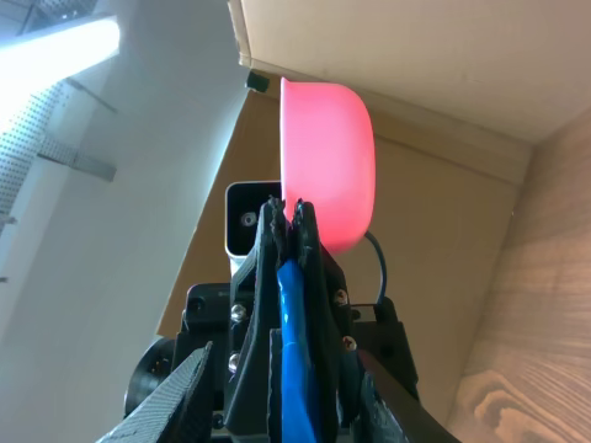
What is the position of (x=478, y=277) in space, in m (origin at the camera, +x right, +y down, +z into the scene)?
(0.434, 0.133, 0.960)

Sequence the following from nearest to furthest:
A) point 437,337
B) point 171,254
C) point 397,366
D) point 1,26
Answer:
1. point 397,366
2. point 437,337
3. point 1,26
4. point 171,254

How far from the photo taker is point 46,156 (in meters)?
1.950

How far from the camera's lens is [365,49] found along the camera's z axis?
870 millimetres

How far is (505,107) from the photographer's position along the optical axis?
0.891 meters

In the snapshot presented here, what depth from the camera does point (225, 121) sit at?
237.9cm

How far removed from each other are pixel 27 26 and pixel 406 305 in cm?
197.8

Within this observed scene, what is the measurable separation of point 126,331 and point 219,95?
148.6 cm

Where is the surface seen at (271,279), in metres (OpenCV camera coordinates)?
(-0.007, 0.017, 0.116)

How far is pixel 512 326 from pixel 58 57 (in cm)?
192.3

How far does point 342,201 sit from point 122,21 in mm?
2830

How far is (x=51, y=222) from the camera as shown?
2.278 m

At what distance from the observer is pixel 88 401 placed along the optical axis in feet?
7.195

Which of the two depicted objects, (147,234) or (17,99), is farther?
(147,234)

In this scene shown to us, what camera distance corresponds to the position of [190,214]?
7.604 ft

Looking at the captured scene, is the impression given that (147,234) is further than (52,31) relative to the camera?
Yes

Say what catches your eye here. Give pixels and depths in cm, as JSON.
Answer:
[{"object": "scoop", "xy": [326, 160], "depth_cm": 14.5}, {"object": "blue handle", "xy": [293, 332], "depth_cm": 9.8}]

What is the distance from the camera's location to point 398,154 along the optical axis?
3.302ft
